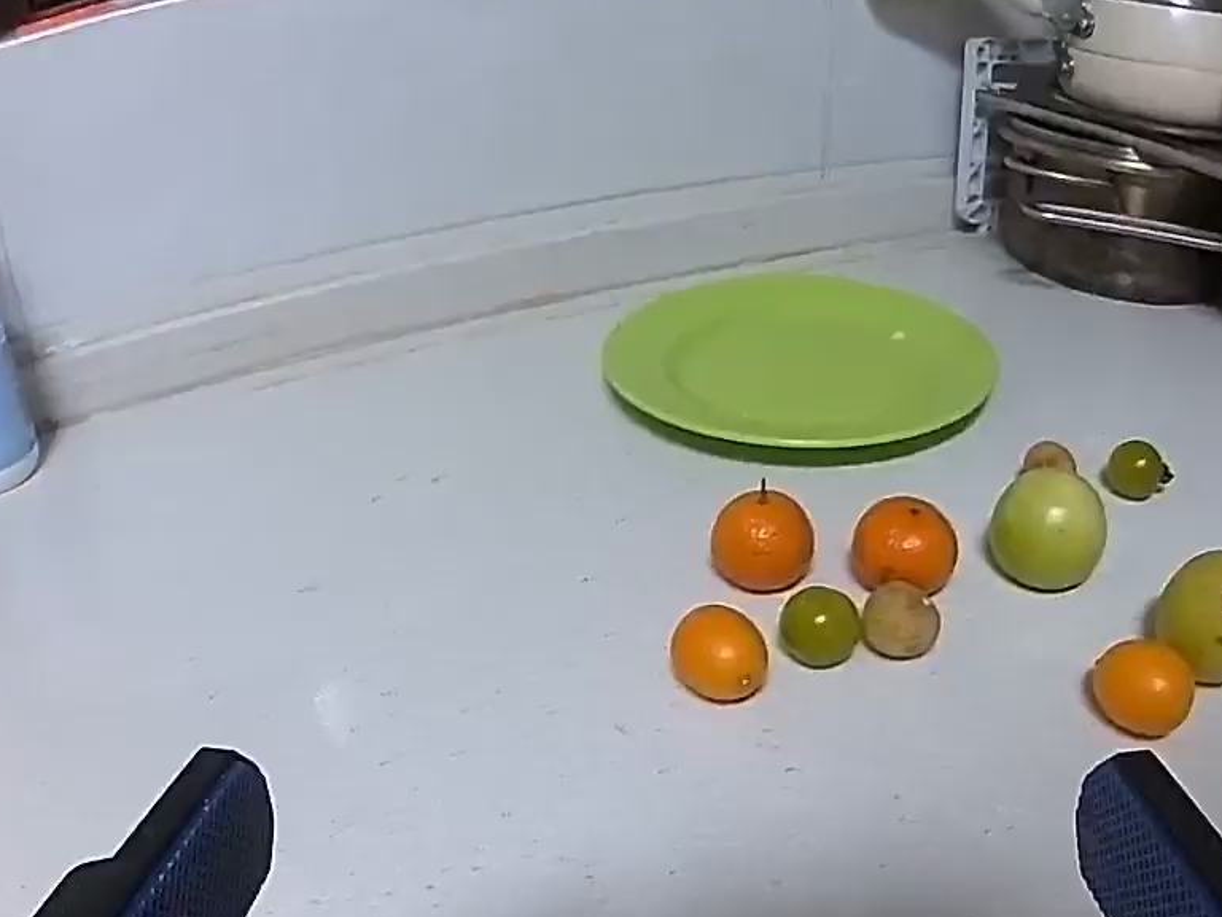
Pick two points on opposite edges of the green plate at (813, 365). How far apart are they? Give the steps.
Actual size: about 21.8 cm
Edge pixels: (603, 361), (995, 361)
Size in pixels = 995 - 603 = 392 px
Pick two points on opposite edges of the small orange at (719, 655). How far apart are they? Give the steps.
Actual size: about 3.3 cm
Edge pixels: (719, 604), (719, 701)
Size in pixels = 701 - 604 = 97 px
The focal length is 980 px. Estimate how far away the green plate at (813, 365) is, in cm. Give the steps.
Distance = focal length * actual size / size in pixels = 980 * 21.8 / 392 = 54.5 cm
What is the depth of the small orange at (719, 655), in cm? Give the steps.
Distance = focal length * actual size / size in pixels = 980 * 3.3 / 97 = 33.3 cm
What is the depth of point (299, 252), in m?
0.58
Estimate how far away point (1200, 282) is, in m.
0.64
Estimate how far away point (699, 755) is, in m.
0.32
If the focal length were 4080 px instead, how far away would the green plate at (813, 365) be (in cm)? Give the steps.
Distance = focal length * actual size / size in pixels = 4080 * 21.8 / 392 = 226.9 cm
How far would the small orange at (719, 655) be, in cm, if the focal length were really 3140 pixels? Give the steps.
Distance = focal length * actual size / size in pixels = 3140 * 3.3 / 97 = 106.8 cm
